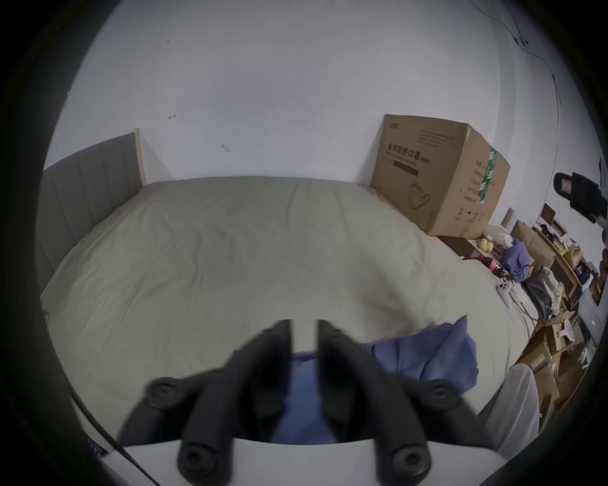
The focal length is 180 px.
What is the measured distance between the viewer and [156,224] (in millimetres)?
474

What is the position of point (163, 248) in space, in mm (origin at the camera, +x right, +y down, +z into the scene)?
(-386, 12, 393)

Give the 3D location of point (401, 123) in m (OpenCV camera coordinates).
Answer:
(0.527, -0.653, 0.741)

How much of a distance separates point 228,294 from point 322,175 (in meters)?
0.93

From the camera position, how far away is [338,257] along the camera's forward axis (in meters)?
0.46

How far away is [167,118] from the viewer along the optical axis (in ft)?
2.15

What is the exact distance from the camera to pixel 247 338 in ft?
0.85

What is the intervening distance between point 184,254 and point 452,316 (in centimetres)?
68.8

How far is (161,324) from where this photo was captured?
235 mm

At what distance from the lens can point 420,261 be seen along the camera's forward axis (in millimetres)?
487

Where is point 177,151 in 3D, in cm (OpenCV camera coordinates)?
(-75.0, -54.5, 79.2)

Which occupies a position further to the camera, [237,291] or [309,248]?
[309,248]

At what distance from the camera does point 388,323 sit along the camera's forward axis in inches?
12.17

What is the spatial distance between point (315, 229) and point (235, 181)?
0.58 m

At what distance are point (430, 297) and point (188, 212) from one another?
2.619 feet

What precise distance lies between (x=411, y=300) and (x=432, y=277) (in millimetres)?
144

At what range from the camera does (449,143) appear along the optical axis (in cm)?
48.1

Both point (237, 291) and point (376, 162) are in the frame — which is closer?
point (237, 291)

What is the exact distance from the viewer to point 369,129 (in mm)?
906

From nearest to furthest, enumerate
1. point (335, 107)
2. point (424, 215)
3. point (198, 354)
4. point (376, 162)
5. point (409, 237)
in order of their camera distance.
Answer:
point (198, 354) → point (409, 237) → point (424, 215) → point (335, 107) → point (376, 162)

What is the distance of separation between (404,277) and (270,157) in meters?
0.90

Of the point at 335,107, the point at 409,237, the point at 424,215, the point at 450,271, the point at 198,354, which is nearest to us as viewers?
the point at 198,354

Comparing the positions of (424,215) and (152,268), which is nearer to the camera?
(152,268)
